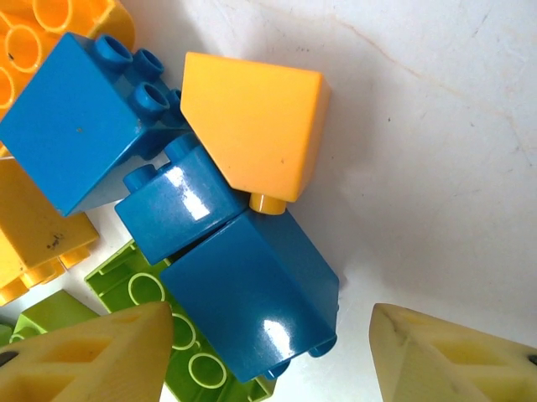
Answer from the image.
**Question:** If the orange brick at pixel (252,126) were spun around to face directly away from the green brick at pixel (147,289), which side of the picture would it be facing, left or right?
**Answer:** right

**Question:** If a robot used the blue brick at pixel (252,292)'s position as its estimate of where the green brick at pixel (147,289) is, which way would that estimate be off in the image, right or left?
**Answer:** right

**Question:** After mirroring the image left-to-right, which would appear higher, the blue brick at pixel (252,292) or the orange brick at pixel (252,126)?
**Answer:** the orange brick

**Question:** In a re-render with exponential distance fog, which would show stronger contrast, the orange brick at pixel (252,126) or the green brick at pixel (147,289)?
**Answer:** the orange brick

**Question:** For the orange brick at pixel (252,126) and the green brick at pixel (147,289) to be equally far from the camera by moving only the orange brick at pixel (252,126), should the orange brick at pixel (252,126) go away from the camera or toward the camera?
**Answer:** away from the camera

